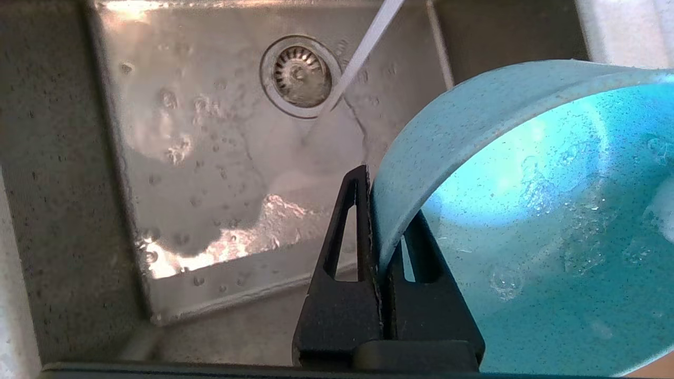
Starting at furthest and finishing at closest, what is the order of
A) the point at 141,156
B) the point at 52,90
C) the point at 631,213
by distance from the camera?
1. the point at 141,156
2. the point at 52,90
3. the point at 631,213

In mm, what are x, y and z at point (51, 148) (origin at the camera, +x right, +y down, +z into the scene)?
(-211, -33, 252)

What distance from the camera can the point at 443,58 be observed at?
536 millimetres

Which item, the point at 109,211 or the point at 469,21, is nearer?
the point at 109,211

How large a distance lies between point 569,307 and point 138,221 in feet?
1.320

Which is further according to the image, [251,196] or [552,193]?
[251,196]

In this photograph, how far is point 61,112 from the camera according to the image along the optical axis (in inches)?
11.08

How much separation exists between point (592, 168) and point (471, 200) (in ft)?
0.173

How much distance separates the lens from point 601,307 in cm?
15.7

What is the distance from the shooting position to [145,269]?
0.380 metres

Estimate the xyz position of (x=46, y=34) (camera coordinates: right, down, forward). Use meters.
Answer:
(-0.241, -0.132, 0.285)

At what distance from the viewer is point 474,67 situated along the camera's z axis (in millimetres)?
493

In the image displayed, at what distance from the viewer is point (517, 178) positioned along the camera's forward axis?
0.156 metres

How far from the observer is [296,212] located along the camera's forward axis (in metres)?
0.441

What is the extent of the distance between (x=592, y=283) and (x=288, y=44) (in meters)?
0.442

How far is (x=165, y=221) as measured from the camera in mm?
394

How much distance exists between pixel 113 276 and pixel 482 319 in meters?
0.316

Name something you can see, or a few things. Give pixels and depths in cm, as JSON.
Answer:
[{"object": "round strainer drain", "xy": [298, 74], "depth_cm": 47.4}]
